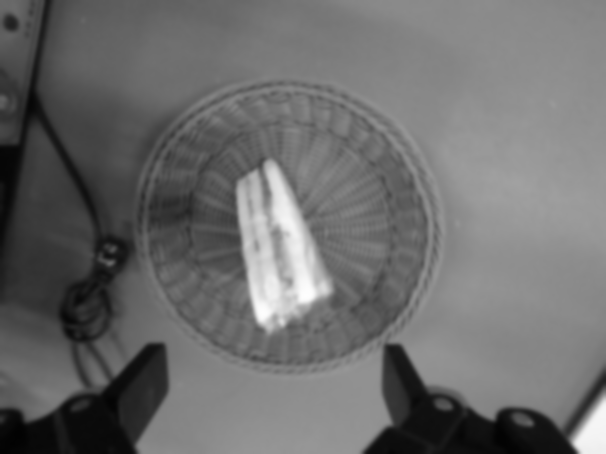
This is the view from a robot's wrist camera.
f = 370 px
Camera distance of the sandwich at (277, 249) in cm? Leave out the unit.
30.2
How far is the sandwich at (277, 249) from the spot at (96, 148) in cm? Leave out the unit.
24.6
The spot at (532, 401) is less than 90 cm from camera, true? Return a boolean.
True
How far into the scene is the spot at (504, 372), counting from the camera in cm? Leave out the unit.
41.7
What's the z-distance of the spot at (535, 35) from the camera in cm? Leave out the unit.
33.4
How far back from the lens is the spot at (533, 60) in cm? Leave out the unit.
33.8
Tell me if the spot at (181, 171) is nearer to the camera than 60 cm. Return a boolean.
True
